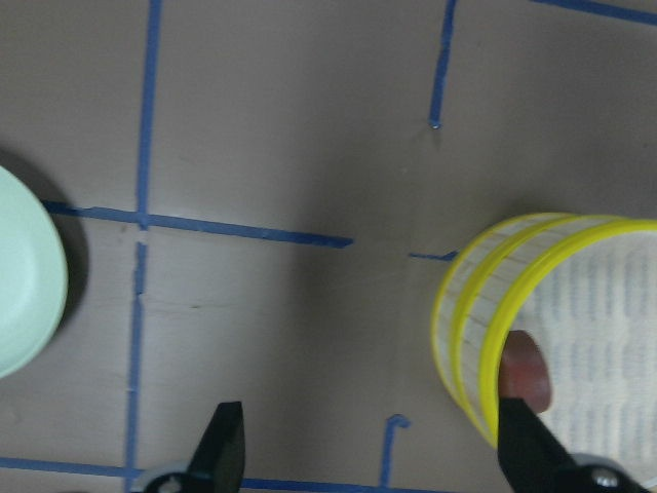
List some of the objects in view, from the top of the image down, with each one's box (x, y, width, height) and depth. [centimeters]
1. light green plate: [0, 166, 68, 211], 40.8 cm
2. yellow and white basket: [432, 213, 225, 269], 35.8 cm
3. red object: [498, 331, 53, 82], 32.4 cm

